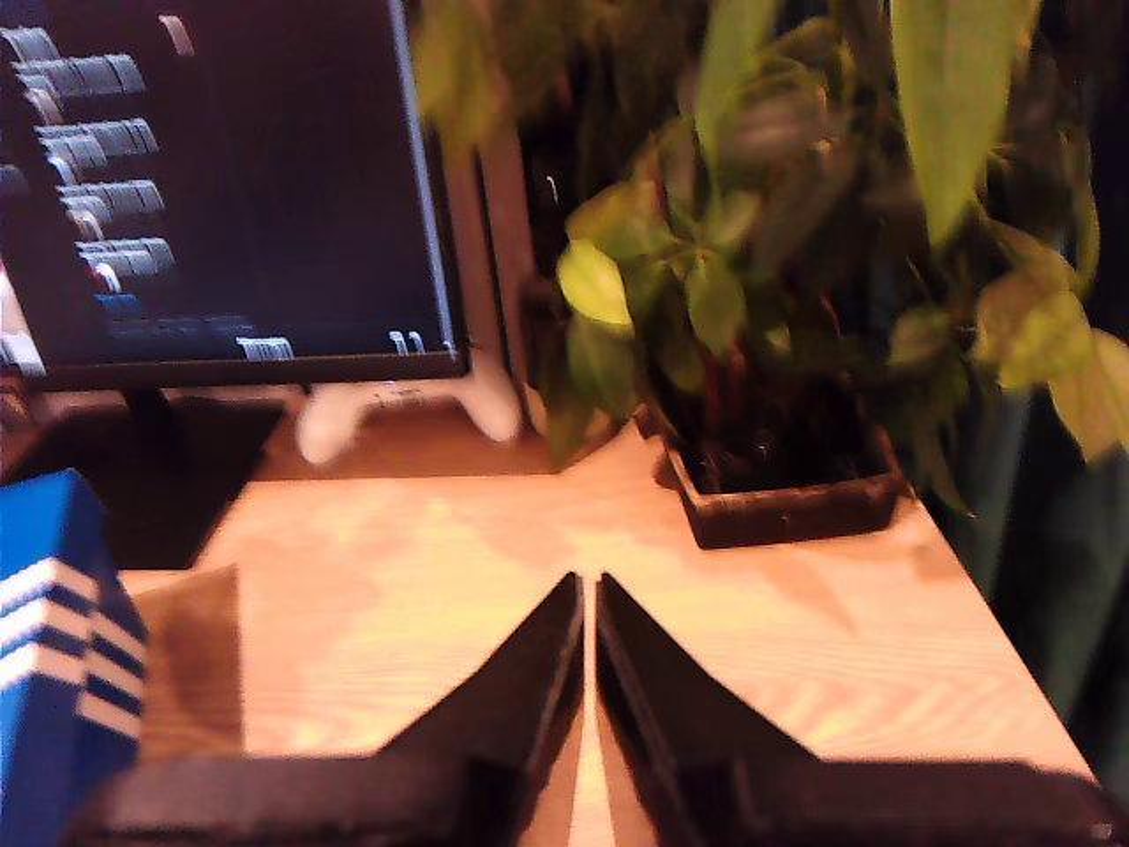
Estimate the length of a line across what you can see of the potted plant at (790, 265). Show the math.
Real span ~ 24.1 cm
Edge pixels: (561, 293), (1096, 228)
Apparent span = sqrt((1096 - 561)**2 + (293 - 228)**2) = 539 px
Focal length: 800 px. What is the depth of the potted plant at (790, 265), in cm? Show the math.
Distance from the camera = focal length * real span / apparent span = 800 * 24.1 / 539 = 35.8 cm
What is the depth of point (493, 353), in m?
0.568
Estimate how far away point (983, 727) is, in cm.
37.3
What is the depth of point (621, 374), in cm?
43.2
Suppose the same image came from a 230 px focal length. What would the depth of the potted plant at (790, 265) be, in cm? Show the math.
Distance from the camera = focal length * real span / apparent span = 230 * 24.1 / 539 = 10.3 cm
